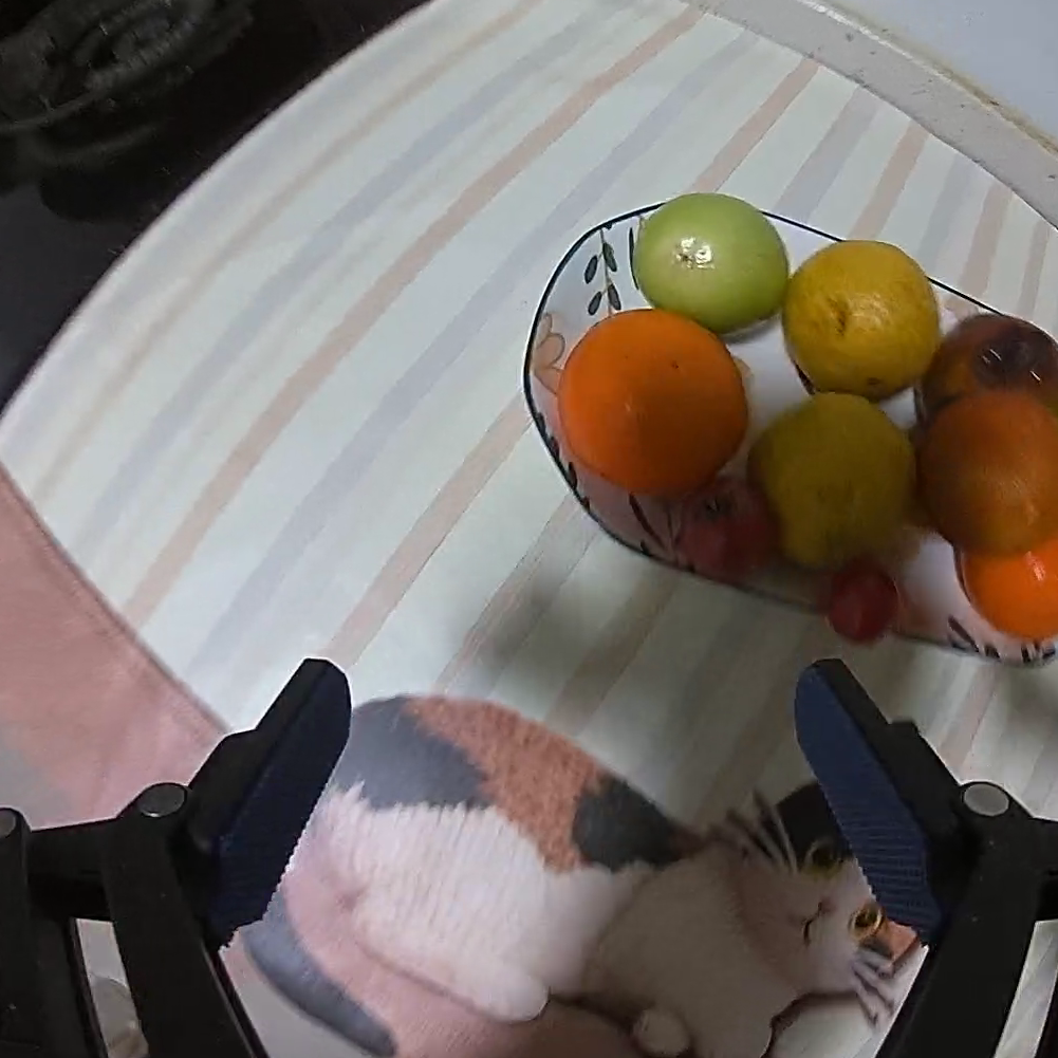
farthest of the small red fruit near [731, 538] and the plate near [591, 285]: the plate
the small red fruit near [731, 538] grip opening: 32 mm
measured distance the black gas hob near [103, 76] to the plate near [591, 285]: 359 mm
